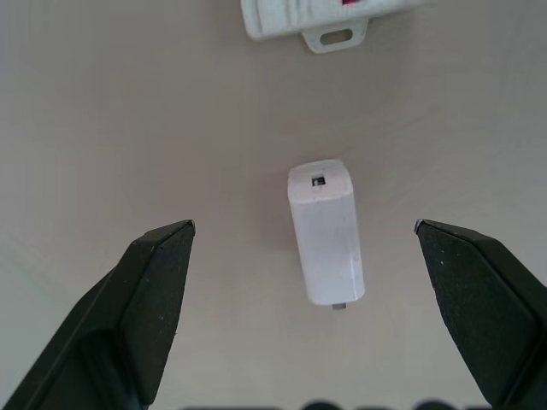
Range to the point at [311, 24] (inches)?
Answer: 3.8
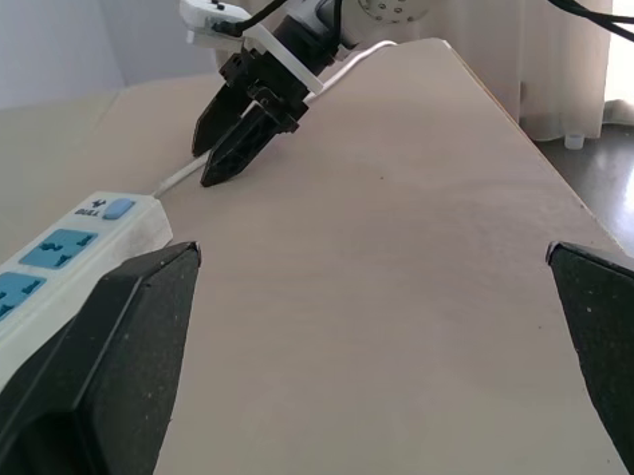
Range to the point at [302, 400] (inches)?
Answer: 9.5
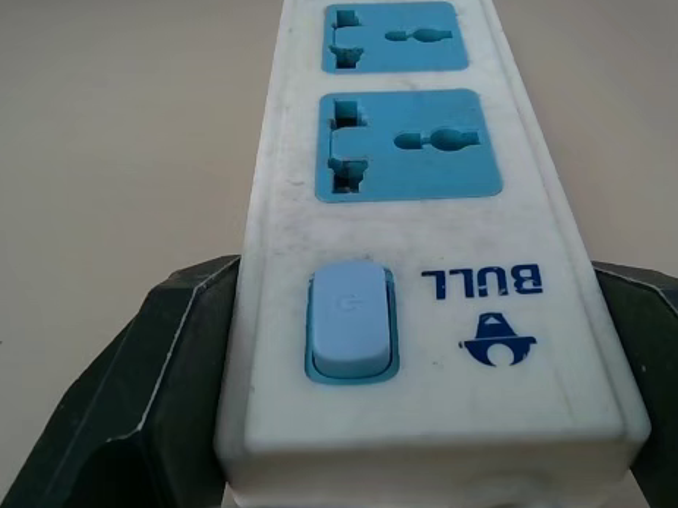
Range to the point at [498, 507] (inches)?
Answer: 3.1
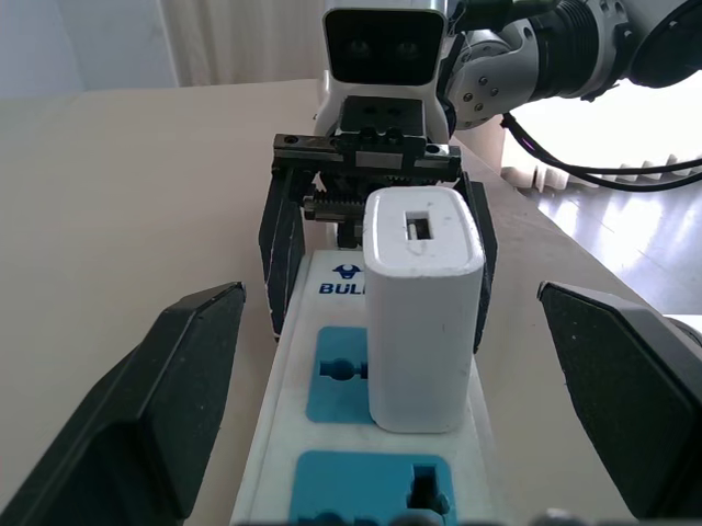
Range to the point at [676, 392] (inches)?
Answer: 2.4
